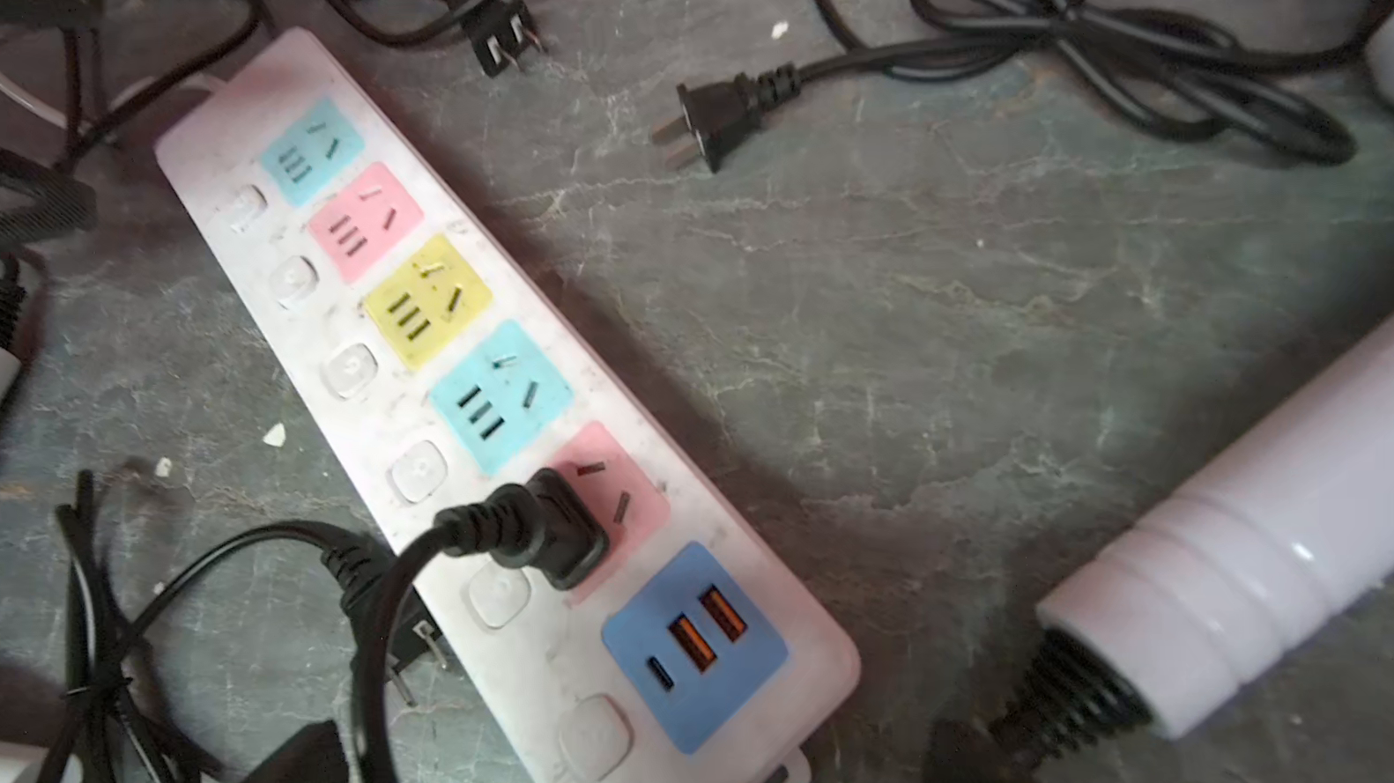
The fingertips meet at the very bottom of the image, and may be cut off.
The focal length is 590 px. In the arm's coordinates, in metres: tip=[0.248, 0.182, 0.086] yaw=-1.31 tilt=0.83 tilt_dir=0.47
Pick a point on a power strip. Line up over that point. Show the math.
Power strip: at (656, 683)
Going straight down, the gripper lands at: (681, 727)
Error right in the image: about -0.006 m
Error up in the image: about 0.009 m
Image right, in the arm's axes = (cos(yaw), sin(yaw)) = (cos(-1.31), sin(-1.31)) = (0.258, -0.966)
Image up, in the arm's axes = (-sin(yaw), cos(yaw)) = (0.966, 0.258)
Move = error right * image right + error up * image up = -0.006 * (0.258, -0.966) + 0.009 * (0.966, 0.258) = (0.007, 0.008) m
Goal = tip + move = (0.248, 0.182) + (0.007, 0.008) = (0.255, 0.190) m
Length of the move = sqrt(0.007^2 + 0.008^2) = 0.011 m
Lined up already (within 0.02 m)? 0.011 < 0.02, so yes
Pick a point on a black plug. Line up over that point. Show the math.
Black plug: at (533, 525)
Going straight down, the gripper lands at: (681, 727)
Error right in the image: about -0.030 m
Error up in the image: about 0.041 m
Image right, in the arm's axes = (cos(yaw), sin(yaw)) = (cos(-1.31), sin(-1.31)) = (0.258, -0.966)
Image up, in the arm's axes = (-sin(yaw), cos(yaw)) = (0.966, 0.258)
Move = error right * image right + error up * image up = -0.030 * (0.258, -0.966) + 0.041 * (0.966, 0.258) = (0.032, 0.040) m
Goal = tip + move = (0.248, 0.182) + (0.032, 0.040) = (0.280, 0.222) m
Length of the move = sqrt(0.032^2 + 0.040^2) = 0.051 m
Lined up already (within 0.02 m)? 0.051 >= 0.02, so no
